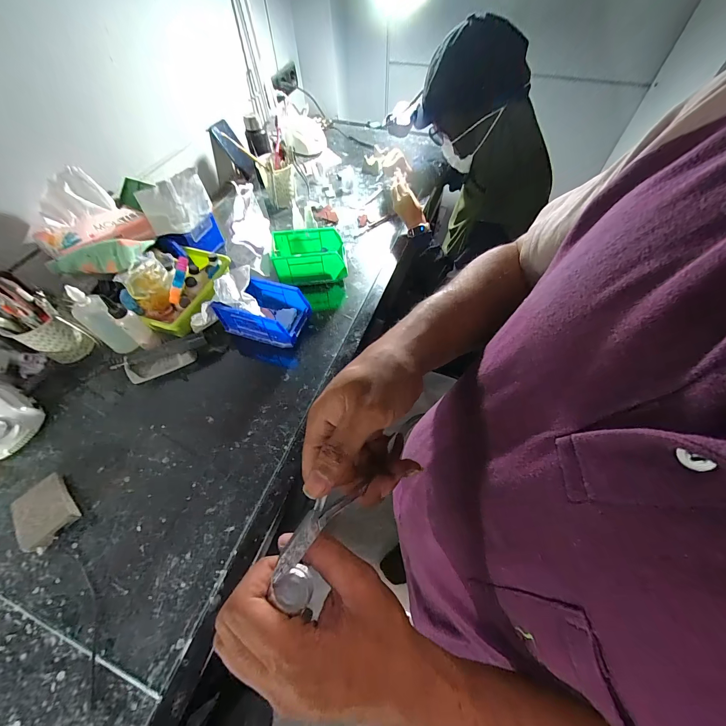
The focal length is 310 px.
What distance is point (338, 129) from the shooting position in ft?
3.817

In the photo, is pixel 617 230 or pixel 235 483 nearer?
pixel 617 230

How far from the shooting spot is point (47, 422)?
0.584 metres

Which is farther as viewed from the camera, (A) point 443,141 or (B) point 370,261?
(B) point 370,261

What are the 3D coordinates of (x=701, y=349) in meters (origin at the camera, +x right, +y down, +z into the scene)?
(0.137, -0.005, 0.127)

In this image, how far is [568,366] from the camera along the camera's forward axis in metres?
0.174

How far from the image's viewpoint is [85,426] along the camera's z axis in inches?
23.11

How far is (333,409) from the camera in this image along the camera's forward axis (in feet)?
0.702

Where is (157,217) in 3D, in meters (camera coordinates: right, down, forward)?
(-0.437, -0.310, 0.670)

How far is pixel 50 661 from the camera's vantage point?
0.408m

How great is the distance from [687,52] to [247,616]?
1.600 m

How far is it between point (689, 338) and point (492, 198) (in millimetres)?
679

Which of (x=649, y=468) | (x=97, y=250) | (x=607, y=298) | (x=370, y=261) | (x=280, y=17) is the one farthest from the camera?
(x=280, y=17)

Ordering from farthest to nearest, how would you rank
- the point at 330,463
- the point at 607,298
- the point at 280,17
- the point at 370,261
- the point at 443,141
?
the point at 280,17
the point at 370,261
the point at 443,141
the point at 330,463
the point at 607,298

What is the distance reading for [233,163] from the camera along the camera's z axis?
1001mm

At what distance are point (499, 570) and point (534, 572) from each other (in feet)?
0.119

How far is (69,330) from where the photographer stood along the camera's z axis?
0.610m

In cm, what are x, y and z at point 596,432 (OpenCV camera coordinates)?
(11.2, 3.3, 15.1)

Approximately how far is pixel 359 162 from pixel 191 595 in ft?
3.979

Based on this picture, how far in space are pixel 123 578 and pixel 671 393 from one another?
650 mm

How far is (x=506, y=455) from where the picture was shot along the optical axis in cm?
20.7

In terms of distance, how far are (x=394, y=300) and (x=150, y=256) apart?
1.965 ft

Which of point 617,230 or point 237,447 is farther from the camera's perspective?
point 237,447
